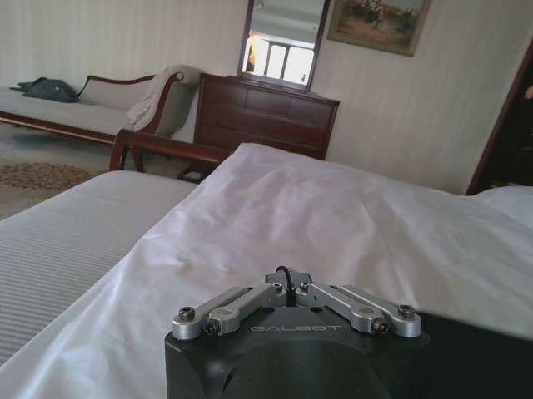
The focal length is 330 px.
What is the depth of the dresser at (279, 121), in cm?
275.2
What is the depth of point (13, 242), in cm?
71.1
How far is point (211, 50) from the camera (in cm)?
303.6
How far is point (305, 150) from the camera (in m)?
2.834
